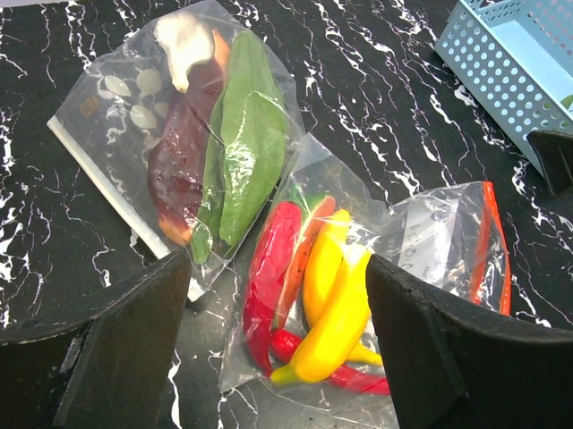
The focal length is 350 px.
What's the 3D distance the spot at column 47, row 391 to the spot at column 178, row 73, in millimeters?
329 mm
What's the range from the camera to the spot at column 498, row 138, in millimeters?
483 mm
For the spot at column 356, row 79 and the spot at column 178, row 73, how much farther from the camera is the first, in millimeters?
151 mm
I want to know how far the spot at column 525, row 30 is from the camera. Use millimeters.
580 mm
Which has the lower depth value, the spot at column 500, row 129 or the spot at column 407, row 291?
the spot at column 407, row 291
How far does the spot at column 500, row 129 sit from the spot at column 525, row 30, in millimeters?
231 mm
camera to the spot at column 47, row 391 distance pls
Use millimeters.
61 mm
